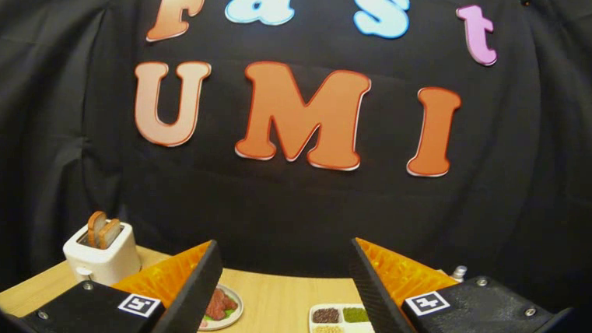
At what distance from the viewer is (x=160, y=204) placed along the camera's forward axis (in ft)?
2.842

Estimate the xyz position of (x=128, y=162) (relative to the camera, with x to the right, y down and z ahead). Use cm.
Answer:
(-65.7, 0.4, 85.5)

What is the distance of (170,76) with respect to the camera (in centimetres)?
74.6

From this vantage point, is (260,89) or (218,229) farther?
(218,229)

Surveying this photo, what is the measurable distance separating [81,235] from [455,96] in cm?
108.2

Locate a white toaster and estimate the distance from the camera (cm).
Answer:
(98, 253), 36.9 cm

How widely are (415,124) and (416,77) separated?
16.1 centimetres

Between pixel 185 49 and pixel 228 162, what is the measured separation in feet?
1.533

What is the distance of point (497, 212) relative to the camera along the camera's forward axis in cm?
71.5

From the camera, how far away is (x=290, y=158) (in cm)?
75.9

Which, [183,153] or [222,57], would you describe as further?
[183,153]

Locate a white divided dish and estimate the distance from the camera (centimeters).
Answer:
(337, 323), 47.0 centimeters

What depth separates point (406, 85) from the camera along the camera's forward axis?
2.189ft

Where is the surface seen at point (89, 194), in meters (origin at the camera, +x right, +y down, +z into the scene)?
(-0.871, 0.170, 0.824)

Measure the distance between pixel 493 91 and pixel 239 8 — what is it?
0.909 meters

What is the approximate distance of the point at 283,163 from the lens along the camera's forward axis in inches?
30.14

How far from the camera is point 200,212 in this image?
84.3 centimetres

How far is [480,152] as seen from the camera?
0.680 meters
